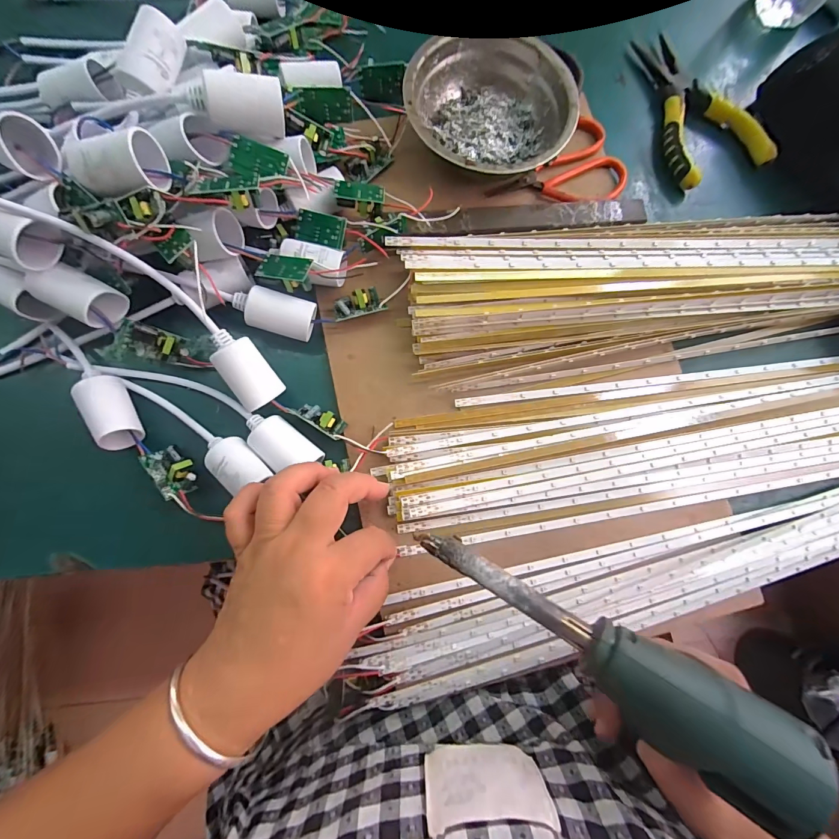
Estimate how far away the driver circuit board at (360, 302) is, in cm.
27.2
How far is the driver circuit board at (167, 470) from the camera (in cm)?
24.5
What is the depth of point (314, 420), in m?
0.244
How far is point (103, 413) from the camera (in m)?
0.236
